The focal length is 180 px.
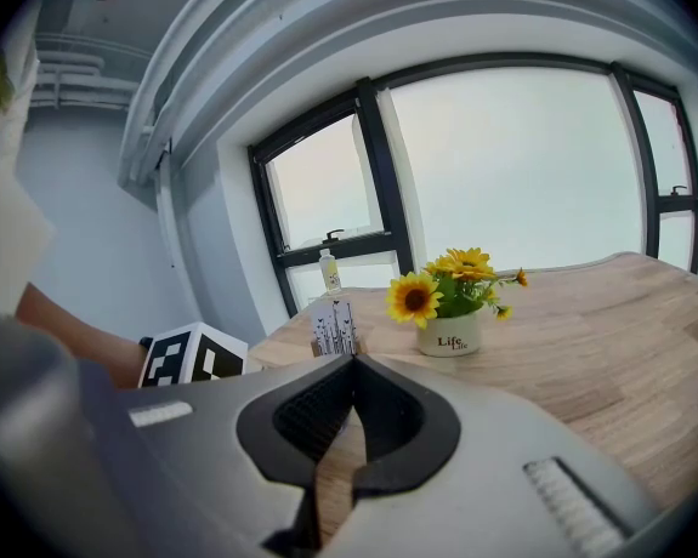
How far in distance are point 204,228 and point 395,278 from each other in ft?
4.62

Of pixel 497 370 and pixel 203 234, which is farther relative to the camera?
pixel 203 234

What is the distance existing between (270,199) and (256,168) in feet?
0.85

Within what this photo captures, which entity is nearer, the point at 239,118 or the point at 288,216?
the point at 239,118

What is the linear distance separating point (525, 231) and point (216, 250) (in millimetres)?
1893

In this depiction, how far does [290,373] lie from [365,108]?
3.594ft

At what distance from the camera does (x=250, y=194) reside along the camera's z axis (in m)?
1.11

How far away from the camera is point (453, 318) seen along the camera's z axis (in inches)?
10.83

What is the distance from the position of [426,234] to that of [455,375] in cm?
79.9

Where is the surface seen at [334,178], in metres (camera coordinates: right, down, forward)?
(-0.089, -0.590, 0.985)

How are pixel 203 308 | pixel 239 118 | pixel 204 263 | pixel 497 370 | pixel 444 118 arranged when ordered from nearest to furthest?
pixel 497 370
pixel 444 118
pixel 239 118
pixel 204 263
pixel 203 308

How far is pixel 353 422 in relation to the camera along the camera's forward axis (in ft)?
0.74

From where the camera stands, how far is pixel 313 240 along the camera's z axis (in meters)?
1.20

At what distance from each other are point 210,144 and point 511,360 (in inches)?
67.82

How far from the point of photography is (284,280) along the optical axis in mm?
1327

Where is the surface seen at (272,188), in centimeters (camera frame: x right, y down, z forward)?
(-55.0, -63.5, 115.8)

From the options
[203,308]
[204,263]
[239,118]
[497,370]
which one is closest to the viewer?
[497,370]

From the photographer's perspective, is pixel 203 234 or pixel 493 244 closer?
pixel 493 244

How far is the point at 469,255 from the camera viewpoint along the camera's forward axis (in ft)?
0.98

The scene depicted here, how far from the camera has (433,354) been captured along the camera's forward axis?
30.4 centimetres

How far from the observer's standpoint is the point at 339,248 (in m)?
1.07

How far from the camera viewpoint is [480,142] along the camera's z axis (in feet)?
2.05

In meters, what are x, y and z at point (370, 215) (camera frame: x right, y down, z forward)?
(0.123, -0.359, 0.986)
